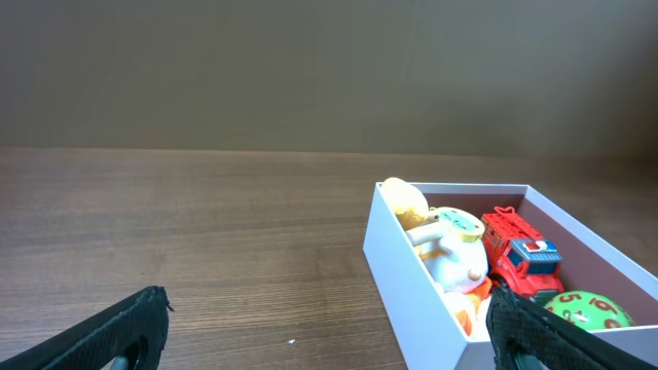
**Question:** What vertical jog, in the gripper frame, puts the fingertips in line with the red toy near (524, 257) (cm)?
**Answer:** down by 12.4 centimetres

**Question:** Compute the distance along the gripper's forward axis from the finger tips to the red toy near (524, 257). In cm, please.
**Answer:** approx. 17.8 centimetres

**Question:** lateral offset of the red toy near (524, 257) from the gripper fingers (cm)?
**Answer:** right by 18.1 centimetres

